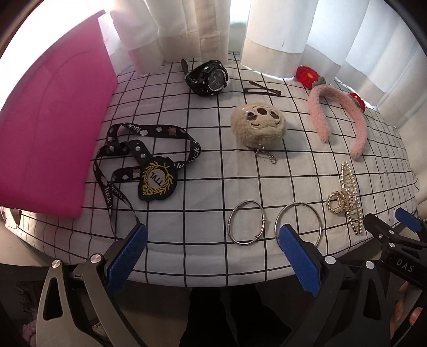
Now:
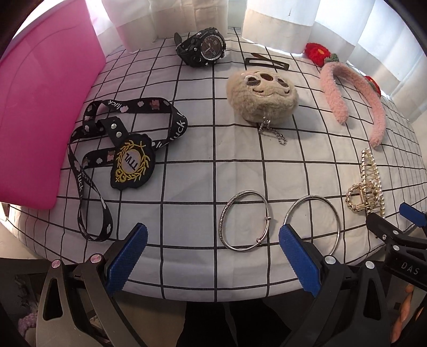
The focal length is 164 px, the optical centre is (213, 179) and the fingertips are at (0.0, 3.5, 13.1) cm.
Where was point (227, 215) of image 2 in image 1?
[233, 219]
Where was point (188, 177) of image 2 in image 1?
[203, 191]
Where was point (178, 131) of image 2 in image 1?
[194, 156]
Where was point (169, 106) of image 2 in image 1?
[184, 134]
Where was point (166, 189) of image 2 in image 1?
[187, 201]
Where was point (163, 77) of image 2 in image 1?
[175, 104]
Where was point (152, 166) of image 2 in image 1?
[175, 183]
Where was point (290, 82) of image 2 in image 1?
[281, 113]
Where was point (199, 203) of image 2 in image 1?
[212, 210]
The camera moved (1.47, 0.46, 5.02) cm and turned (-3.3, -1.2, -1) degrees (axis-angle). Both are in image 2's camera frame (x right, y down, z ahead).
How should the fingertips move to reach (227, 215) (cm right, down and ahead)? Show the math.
Same point in image 1: (233, 219)
Lens distortion: small
Without the rotation = (233, 219) rotated by (3.3, 1.2, 1) degrees = (236, 210)
Disparity in x = 236 - 227 = 9 px, too small to triangulate
Estimated depth ≈ 13.9 cm
Right of the camera = (x - centre x) × depth / focal length = (227 - 213) × 13.9 / 164 = 1.2 cm
Down from the camera = (y - centre y) × depth / focal length = (215 - 179) × 13.9 / 164 = 3.1 cm
Offset = (right, down, depth) - fingertips = (1.2, 3.1, 13.9) - (0.0, 3.5, 13.1) = (1.2, -0.4, 0.8) cm
Between the fingers? maybe
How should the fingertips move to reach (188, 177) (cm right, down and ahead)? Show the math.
Same point in image 1: (203, 191)
Lens distortion: small
Without the rotation = (203, 191) rotated by (3.3, 1.2, 1) degrees = (206, 181)
Disparity in x = 206 - 188 = 18 px
Pixels from centre = 206 - 213 = -7 px
Depth = (focal length × move right - pixels from centre × move ahead) / disparity = (164 × 1.47 - (-7) × 5.02) / 18 = (241.08 - (-35.14)) / 18 = 276.22 / 18 = 15.3 cm
Right of the camera = (x - centre x) × depth / focal length = (188 - 213) × 15.3 / 164 = -2.3 cm
Down from the camera = (y - centre y) × depth / focal length = (177 - 179) × 15.3 / 164 = -0.2 cm
Offset = (right, down, depth) - fingertips = (-2.3, -0.2, 15.3) - (0.0, 3.5, 13.1) = (-2.3, -3.7, 2.2) cm
Between the fingers? no
